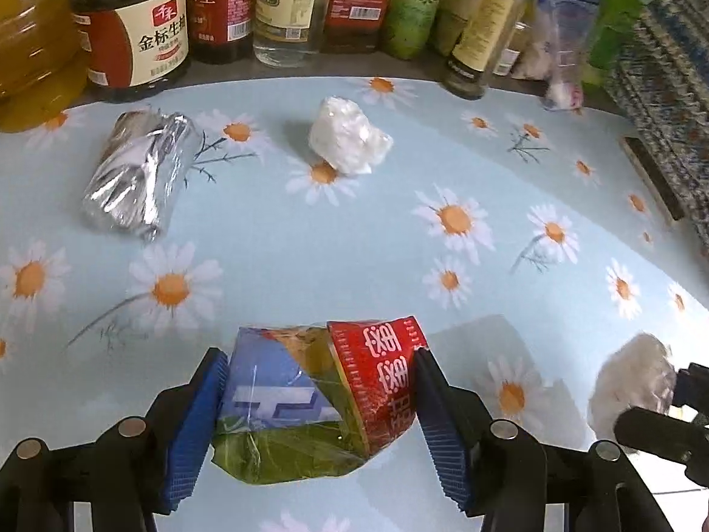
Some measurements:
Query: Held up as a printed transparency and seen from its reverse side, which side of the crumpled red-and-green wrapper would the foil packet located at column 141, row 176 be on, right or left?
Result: Right
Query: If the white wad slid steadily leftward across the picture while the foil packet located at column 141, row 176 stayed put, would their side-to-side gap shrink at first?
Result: Yes
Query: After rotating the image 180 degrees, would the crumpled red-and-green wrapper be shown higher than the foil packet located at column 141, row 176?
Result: Yes
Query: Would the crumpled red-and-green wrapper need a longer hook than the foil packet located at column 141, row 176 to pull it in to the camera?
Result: No
